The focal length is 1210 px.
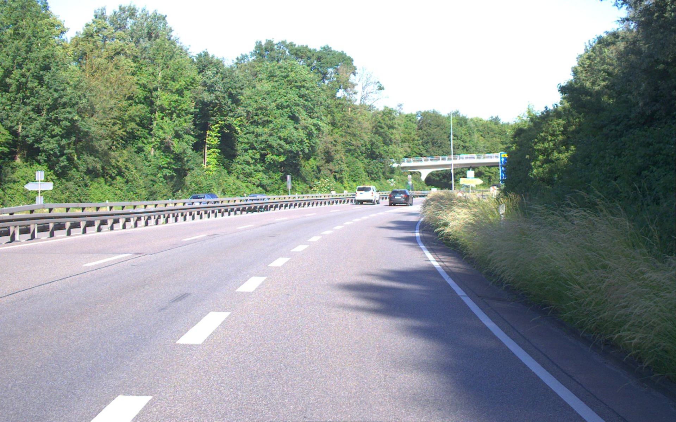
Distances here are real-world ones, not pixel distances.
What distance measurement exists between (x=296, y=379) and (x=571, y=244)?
12.7ft

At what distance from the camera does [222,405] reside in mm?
8590

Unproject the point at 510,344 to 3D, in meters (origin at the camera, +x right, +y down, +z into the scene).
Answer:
(1.78, 1.40, 12.30)

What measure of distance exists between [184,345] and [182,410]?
3.54 m

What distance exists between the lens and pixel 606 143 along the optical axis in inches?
1299

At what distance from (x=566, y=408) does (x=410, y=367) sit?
2.20 meters

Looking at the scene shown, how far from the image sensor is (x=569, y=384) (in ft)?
32.4

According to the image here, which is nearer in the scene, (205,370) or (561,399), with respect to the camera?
(561,399)

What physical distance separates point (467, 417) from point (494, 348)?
373cm

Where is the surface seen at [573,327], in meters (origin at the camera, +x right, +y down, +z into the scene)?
(2.61, 1.32, 13.27)

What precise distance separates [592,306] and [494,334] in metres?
1.20

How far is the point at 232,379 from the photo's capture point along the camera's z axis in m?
9.87

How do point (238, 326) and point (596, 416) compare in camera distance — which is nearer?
point (596, 416)

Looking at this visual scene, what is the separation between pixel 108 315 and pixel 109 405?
6.13 metres

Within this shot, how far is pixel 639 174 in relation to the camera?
91.9 ft

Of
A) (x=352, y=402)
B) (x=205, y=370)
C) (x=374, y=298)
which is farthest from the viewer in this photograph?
(x=374, y=298)

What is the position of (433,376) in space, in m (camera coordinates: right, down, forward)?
(0.82, 1.40, 10.02)

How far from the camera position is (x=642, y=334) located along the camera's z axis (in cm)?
967

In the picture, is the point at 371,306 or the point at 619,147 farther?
the point at 619,147

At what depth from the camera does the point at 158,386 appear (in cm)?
936

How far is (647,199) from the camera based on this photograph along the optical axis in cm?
2788

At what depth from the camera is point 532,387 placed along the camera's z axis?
374 inches

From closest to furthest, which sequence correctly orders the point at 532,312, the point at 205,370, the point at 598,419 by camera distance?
the point at 598,419, the point at 205,370, the point at 532,312
